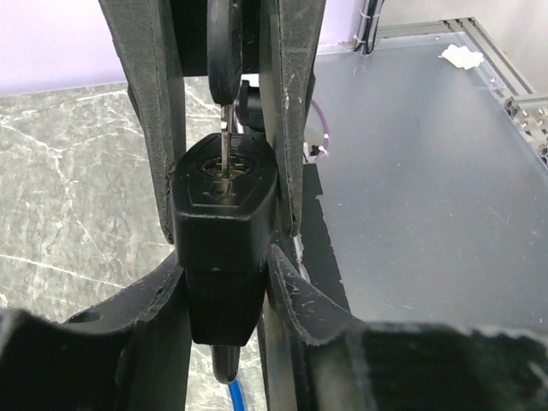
Between the spot at <344, 84> and the spot at <89, 318>, the one more in the foreground is the spot at <89, 318>.
From the lens, the spot at <515, 214> is about 0.591 m away.
From the lens, the spot at <141, 286> is about 0.094 m away.
Of the spot at <515, 247> and the spot at <244, 247>, the one nearer the lens is the spot at <244, 247>.
Seen from the camera, the spot at <316, 169> lies at a depth of 0.633 m.
